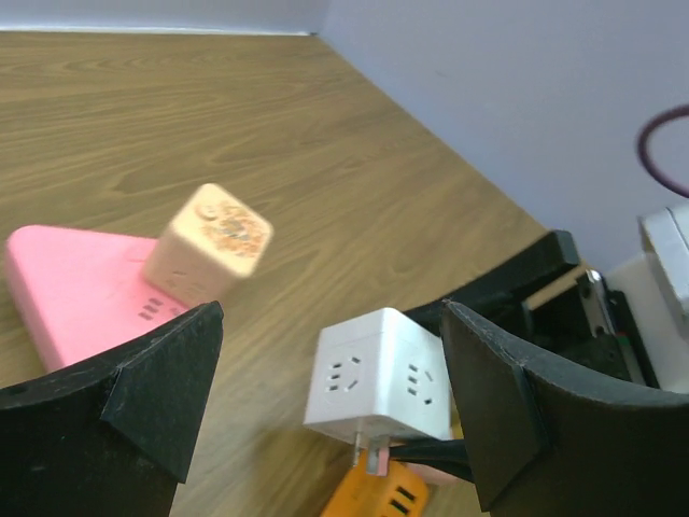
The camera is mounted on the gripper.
After a quarter turn counterclockwise, is the white plastic cube plug at (379,379) below or above the beige cube at (213,242)?
A. below B. above

B

If a cloth is pulled across the picture starting from the left edge, which gets covered first: the beige cube at (213,242) or the adapter at (84,301)?
A. the adapter B. the beige cube

A

Which is safer from a crop that removes the top part of the photo, the white plastic cube plug at (379,379) or the adapter at (84,301)?
A. the white plastic cube plug B. the adapter

A

If you trim the photo inward from its right edge, which gets cut off first, the white plastic cube plug at (379,379) or the adapter at (84,301)?
A. the adapter B. the white plastic cube plug

B

When a scanner sweeps this picture from top to bottom, does it reach the beige cube at (213,242) earlier than the white plastic cube plug at (379,379)?
A. no B. yes

B

